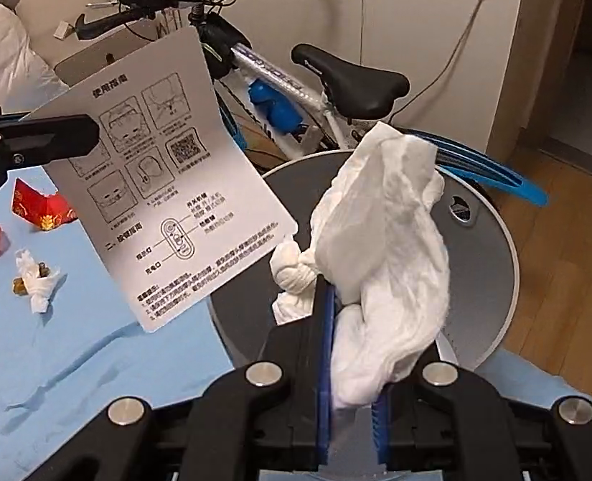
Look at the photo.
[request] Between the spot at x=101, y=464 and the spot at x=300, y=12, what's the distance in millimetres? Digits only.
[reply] 1272
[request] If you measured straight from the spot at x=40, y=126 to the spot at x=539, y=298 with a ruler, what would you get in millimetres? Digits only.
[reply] 1239
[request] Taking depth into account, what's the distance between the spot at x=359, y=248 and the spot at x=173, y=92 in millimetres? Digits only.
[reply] 127
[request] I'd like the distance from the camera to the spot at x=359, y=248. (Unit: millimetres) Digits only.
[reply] 103
